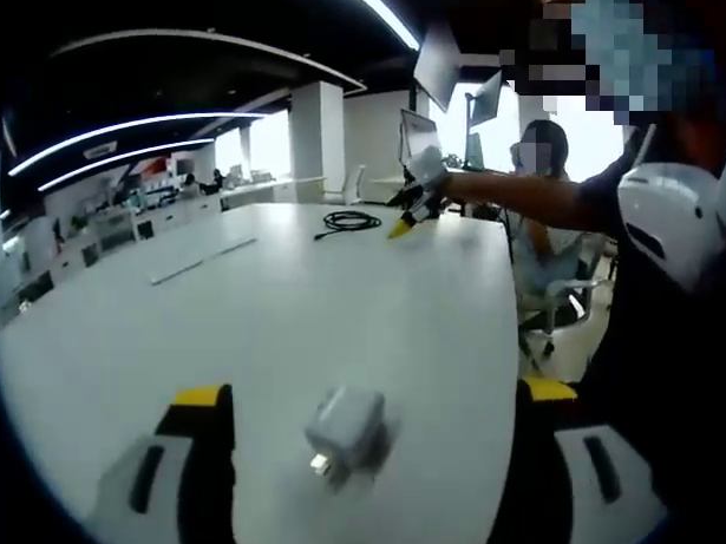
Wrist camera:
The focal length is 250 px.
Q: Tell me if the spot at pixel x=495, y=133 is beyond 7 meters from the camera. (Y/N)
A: N
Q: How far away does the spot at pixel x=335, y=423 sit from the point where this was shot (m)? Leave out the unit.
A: 0.122
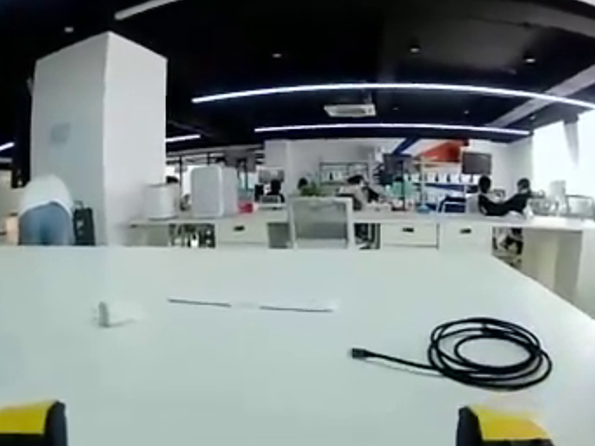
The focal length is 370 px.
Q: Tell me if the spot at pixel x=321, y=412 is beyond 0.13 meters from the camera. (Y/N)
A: Y
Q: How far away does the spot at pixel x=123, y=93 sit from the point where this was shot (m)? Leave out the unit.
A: 3.006
